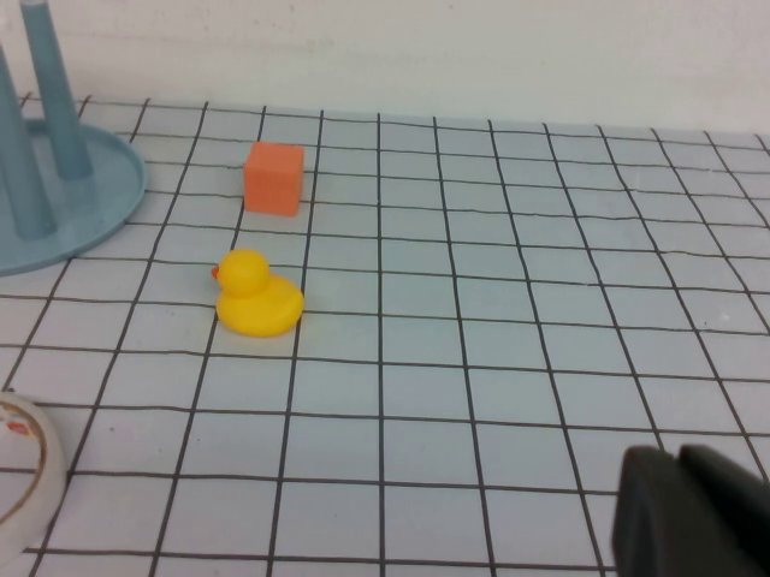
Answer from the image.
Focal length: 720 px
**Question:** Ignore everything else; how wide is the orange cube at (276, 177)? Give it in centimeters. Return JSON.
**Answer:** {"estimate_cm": 4}

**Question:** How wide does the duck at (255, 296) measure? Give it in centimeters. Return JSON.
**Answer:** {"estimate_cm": 5}

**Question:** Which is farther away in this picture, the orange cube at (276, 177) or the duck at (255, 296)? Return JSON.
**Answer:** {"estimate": "orange cube"}

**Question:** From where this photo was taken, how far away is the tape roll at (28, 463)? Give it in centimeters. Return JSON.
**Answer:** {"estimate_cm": 34}

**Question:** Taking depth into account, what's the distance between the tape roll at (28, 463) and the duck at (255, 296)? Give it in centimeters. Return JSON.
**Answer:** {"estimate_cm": 14}

